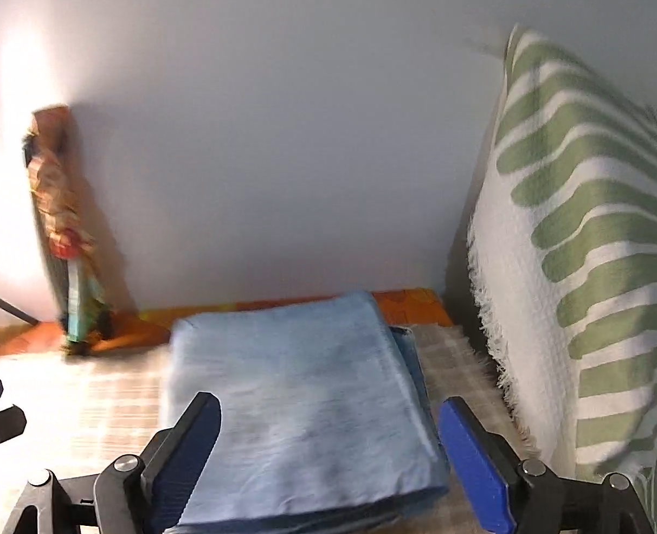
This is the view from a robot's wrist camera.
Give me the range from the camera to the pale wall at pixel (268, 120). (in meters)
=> ~0.349 meters
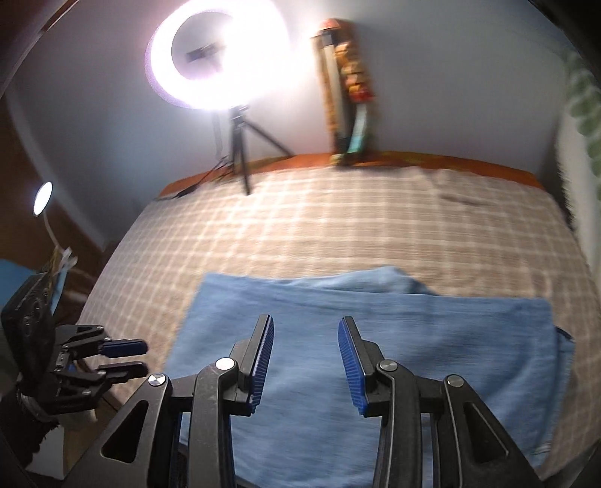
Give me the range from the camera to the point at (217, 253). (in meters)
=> ~0.385 meters
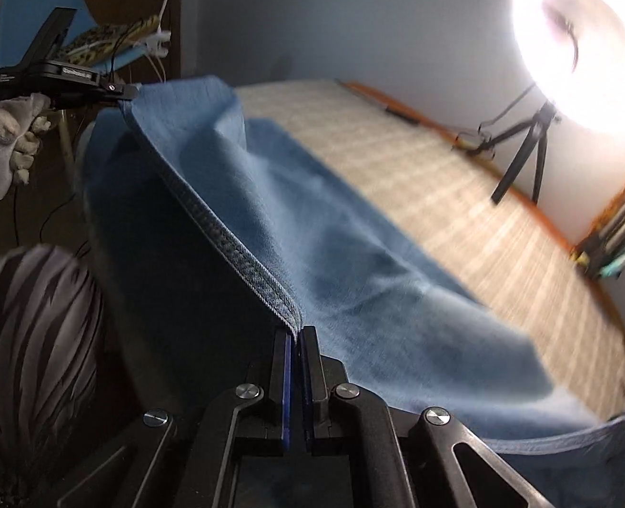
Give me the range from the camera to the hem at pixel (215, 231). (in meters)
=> ~0.126 meters
